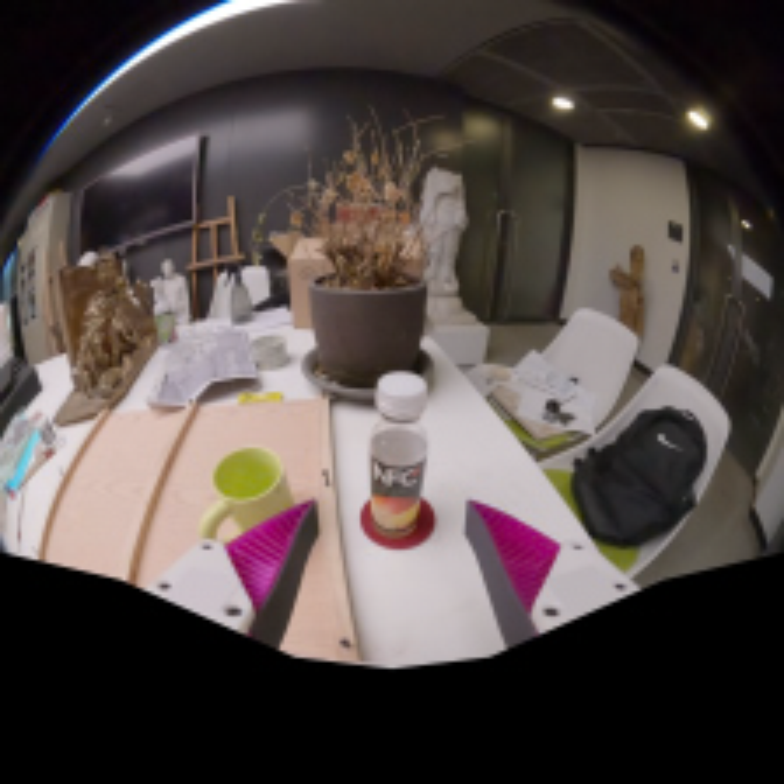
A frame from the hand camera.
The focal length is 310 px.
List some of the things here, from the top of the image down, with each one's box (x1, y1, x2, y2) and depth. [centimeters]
white plaster statue: [420, 168, 476, 326]; 193.8 cm
wooden easel: [186, 196, 245, 318]; 202.8 cm
cardboard box: [287, 238, 332, 329]; 77.4 cm
white chair: [206, 266, 270, 318]; 167.3 cm
clear plastic bottle: [228, 266, 252, 326]; 91.0 cm
dark gray plant pot: [308, 276, 427, 388]; 51.6 cm
white chair: [542, 308, 640, 427]; 105.4 cm
clear plastic bottle: [371, 371, 427, 539]; 25.7 cm
green mug: [200, 448, 294, 539]; 31.7 cm
red round coaster: [360, 500, 434, 550]; 34.2 cm

